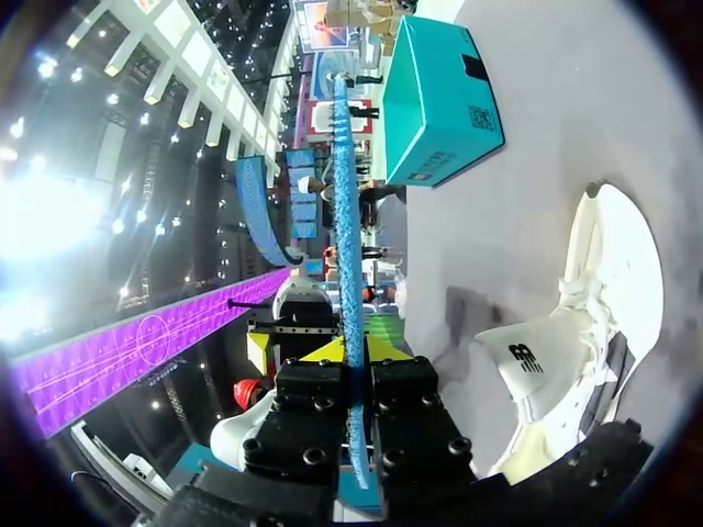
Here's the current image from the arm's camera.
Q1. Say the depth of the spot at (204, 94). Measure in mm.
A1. ~4510mm.

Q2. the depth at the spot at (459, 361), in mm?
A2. ~454mm.

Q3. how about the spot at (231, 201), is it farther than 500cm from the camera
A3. Yes.

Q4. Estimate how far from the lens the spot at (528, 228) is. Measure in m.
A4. ~0.258m.

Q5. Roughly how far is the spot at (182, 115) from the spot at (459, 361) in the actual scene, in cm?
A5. ~719.7cm.

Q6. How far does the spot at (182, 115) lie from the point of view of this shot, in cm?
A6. ~407.5cm.

